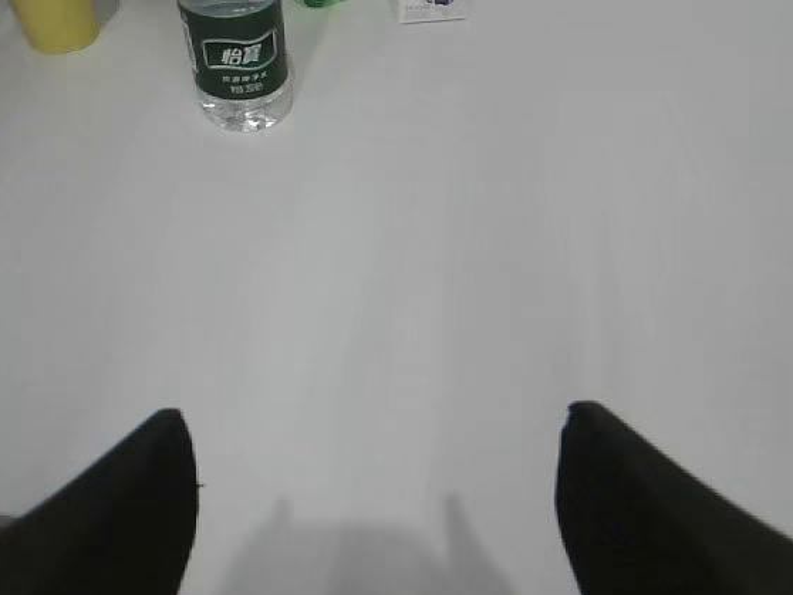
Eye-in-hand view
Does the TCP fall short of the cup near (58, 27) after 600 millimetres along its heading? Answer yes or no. No.
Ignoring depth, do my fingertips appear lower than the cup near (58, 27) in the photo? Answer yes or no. Yes.
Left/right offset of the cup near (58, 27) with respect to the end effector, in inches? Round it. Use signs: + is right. -8
